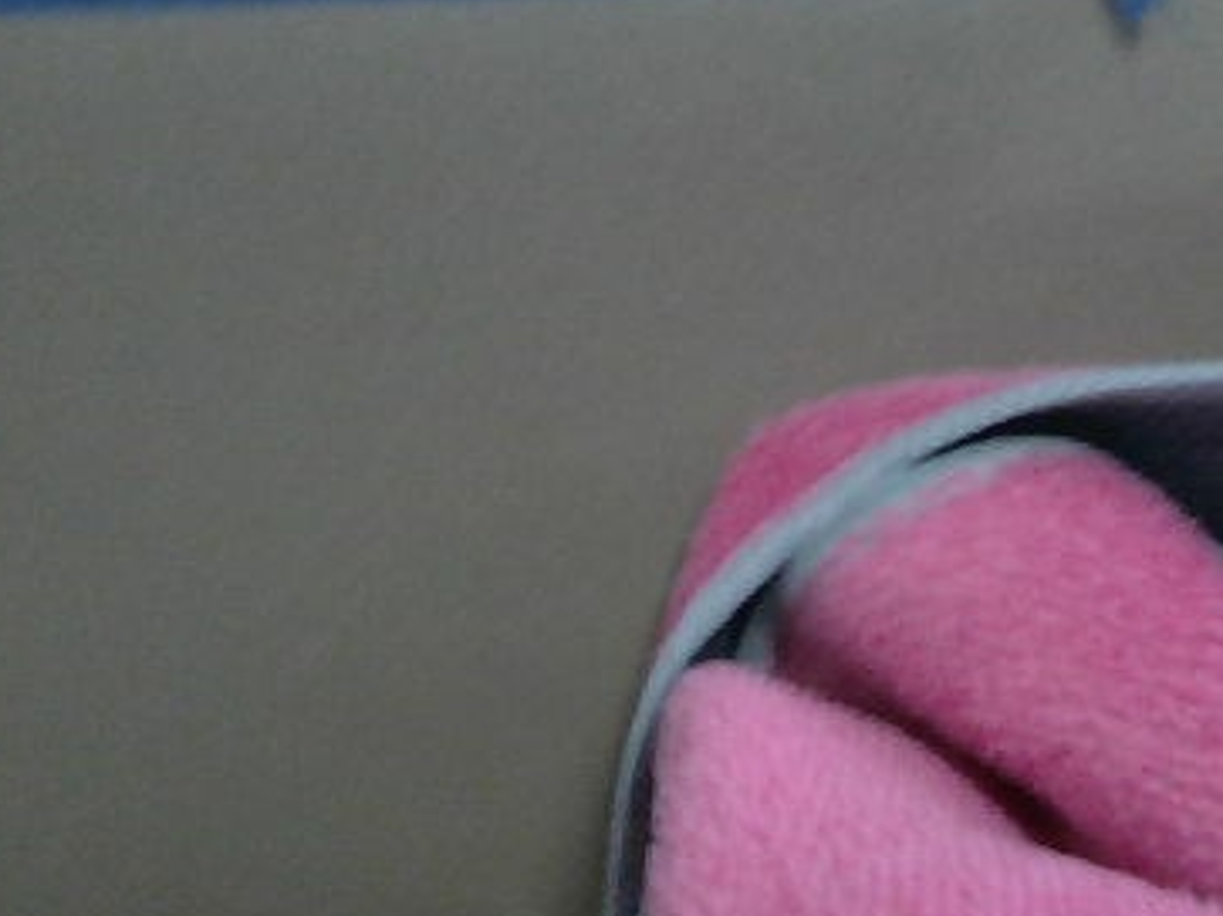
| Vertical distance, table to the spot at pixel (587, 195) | 0.0cm |
